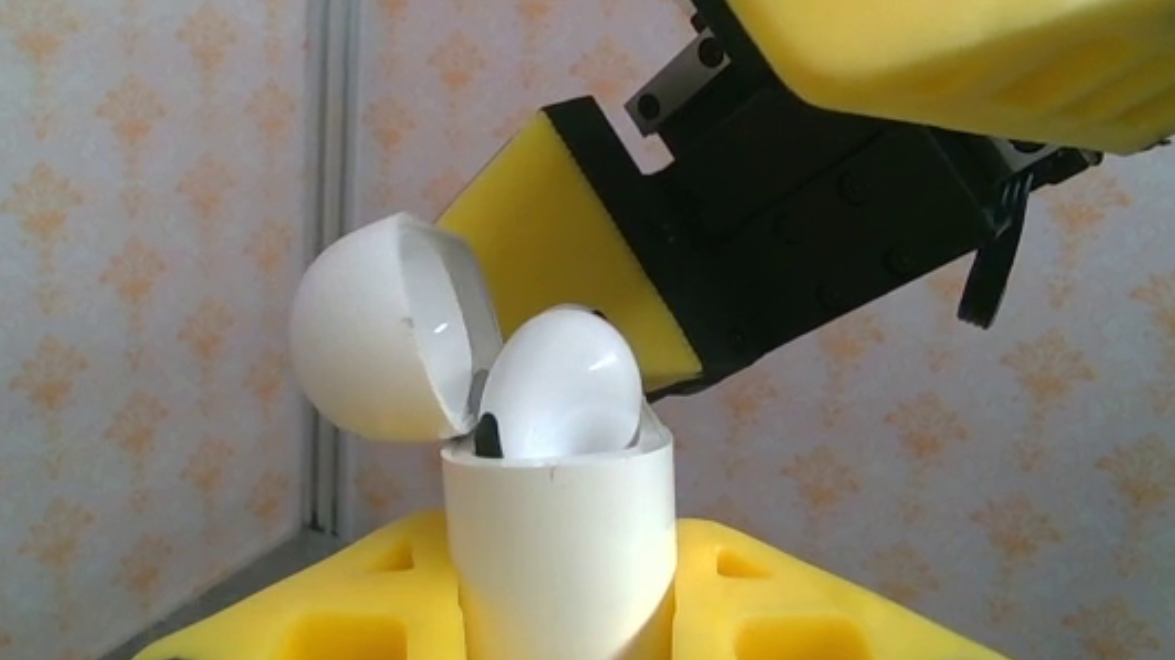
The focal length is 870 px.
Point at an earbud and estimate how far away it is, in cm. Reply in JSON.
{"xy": [565, 379], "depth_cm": 7.7}
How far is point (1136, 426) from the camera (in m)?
0.594
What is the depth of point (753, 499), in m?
0.717
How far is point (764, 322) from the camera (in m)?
0.172
